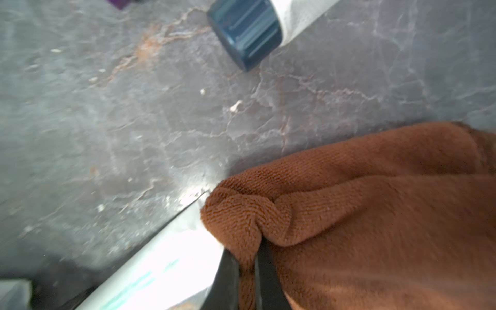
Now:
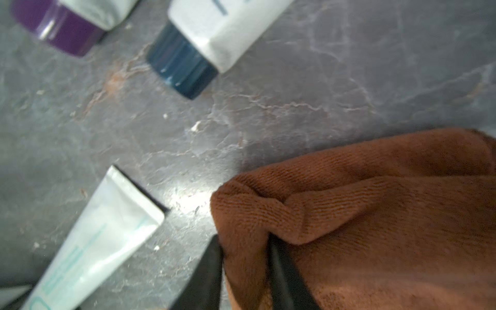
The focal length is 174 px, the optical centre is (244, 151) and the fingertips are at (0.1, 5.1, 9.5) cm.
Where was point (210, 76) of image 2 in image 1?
[273, 45]
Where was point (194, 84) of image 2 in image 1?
[258, 51]
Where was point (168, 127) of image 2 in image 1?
[204, 104]
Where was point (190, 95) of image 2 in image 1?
[249, 64]
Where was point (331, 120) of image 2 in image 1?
[384, 112]
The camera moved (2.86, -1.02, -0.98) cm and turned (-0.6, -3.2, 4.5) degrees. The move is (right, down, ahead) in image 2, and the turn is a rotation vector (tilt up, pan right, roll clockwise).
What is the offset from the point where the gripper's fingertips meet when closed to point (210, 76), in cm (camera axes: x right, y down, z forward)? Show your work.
Same point in image 1: (273, 45)
Lens distortion: small
Corrected for the turn = (273, 45) rotated by (0.6, 3.2, -4.5) degrees = (275, 39)
Shift in x = 275 - 210 = 65 px
Pixels from centre = 275 - 244 = 31 px
Depth = (focal length · move right - pixels from centre · move ahead) / shift = (174 · 2.86 - 31 · (-0.98)) / 65 = (497.64 - (-30.38)) / 65 = 528.02 / 65 = 8.1 cm
Right of the camera ≈ -1.6 cm
Down from the camera ≈ -3.3 cm
Offset = (right, down, depth) - fingertips = (-1.6, -3.3, 8.1) - (0.1, 5.1, 9.5) = (-1.7, -8.4, -1.4) cm
Would closing now pinch that exact spot? no
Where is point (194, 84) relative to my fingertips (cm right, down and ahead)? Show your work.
Same point in image 1: (258, 51)
Lens distortion: small
Corrected for the turn = (258, 51) rotated by (0.6, 3.2, -4.5) degrees = (260, 47)
Shift in x = 260 - 194 = 66 px
Pixels from centre = 260 - 244 = 16 px
Depth = (focal length · move right - pixels from centre · move ahead) / shift = (174 · 2.86 - 16 · (-0.98)) / 66 = (497.64 - (-15.68)) / 66 = 513.32 / 66 = 7.8 cm
Right of the camera ≈ -2.2 cm
Down from the camera ≈ -2.8 cm
Offset = (right, down, depth) - fingertips = (-2.2, -2.8, 7.8) - (0.1, 5.1, 9.5) = (-2.3, -7.9, -1.7) cm
Would closing now pinch that exact spot? no
